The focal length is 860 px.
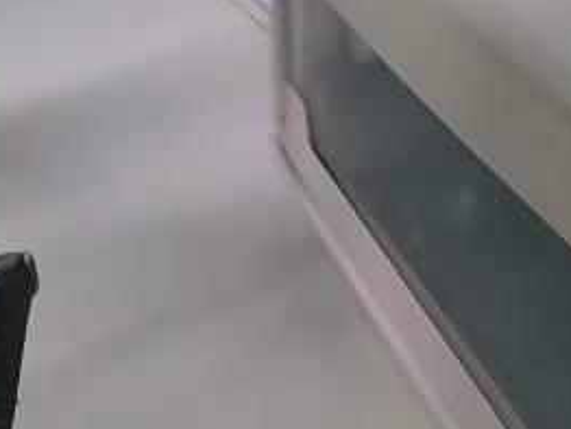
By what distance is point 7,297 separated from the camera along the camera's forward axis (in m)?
0.090

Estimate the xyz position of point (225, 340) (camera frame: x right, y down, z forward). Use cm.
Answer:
(-1.9, 4.0, 27.1)

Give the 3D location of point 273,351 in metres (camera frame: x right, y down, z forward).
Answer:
(-0.004, 0.043, 0.267)

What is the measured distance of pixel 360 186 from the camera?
26.8 centimetres

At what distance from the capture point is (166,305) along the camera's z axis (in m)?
0.282

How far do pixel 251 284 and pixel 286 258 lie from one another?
0.017m

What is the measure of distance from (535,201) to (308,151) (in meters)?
0.194

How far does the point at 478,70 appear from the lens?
0.111 meters

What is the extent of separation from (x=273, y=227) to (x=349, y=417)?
0.088 m

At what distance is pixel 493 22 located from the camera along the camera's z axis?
0.351ft

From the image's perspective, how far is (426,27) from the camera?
0.398ft

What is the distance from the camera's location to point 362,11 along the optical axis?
0.140 m

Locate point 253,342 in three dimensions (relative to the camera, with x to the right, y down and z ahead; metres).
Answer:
(-0.010, 0.040, 0.270)

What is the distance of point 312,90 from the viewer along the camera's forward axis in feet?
0.924

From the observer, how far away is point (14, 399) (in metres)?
0.090
